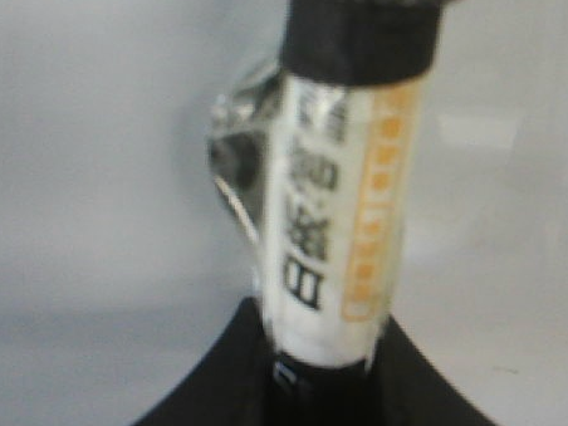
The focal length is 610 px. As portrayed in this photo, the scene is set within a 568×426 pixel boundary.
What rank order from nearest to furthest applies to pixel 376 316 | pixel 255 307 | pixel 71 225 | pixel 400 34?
pixel 400 34 → pixel 376 316 → pixel 255 307 → pixel 71 225

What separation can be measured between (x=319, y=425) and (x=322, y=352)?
1.4cm

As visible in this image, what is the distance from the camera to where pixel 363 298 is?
3.42 inches

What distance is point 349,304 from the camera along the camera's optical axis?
8.6cm

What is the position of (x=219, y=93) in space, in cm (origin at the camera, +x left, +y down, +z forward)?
(1.3, -2.5, 12.9)

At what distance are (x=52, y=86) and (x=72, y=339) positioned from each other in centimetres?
6.8

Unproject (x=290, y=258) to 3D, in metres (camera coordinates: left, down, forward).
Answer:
(-0.001, 0.006, 0.086)

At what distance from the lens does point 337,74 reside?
0.07 metres

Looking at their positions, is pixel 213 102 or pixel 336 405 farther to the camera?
pixel 213 102

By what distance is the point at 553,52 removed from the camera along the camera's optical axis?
12.5 cm

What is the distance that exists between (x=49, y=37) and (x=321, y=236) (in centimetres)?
7.1

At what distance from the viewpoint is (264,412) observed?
90mm

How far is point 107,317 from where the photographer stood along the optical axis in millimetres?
157

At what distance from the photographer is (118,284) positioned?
0.500 ft

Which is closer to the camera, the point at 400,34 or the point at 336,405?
the point at 400,34

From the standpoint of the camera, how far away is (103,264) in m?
0.15

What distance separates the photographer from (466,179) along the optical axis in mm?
140

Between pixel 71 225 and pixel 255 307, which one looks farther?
pixel 71 225

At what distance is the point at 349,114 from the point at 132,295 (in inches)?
3.89

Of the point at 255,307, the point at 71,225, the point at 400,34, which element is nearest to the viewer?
the point at 400,34

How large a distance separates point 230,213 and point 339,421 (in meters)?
0.07

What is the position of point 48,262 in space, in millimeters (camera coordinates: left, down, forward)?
(55, 11, 147)

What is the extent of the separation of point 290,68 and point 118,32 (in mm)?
56
